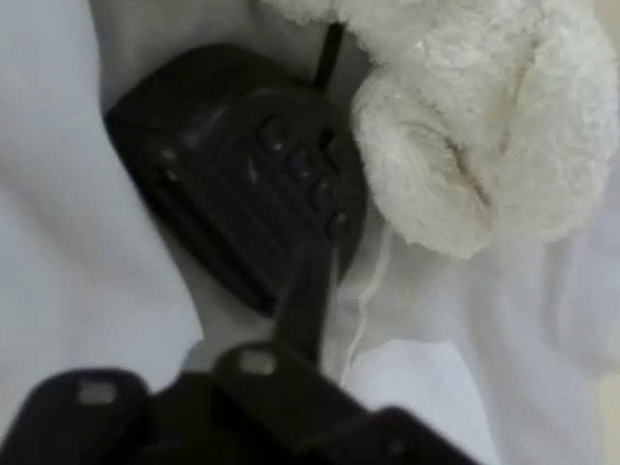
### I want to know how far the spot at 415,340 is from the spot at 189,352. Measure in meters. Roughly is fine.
around 0.13m

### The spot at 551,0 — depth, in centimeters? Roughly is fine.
around 29cm

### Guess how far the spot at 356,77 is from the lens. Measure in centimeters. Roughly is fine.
around 33cm

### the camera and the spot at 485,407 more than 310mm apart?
yes

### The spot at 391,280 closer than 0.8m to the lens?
yes

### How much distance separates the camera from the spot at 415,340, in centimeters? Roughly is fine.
around 40cm

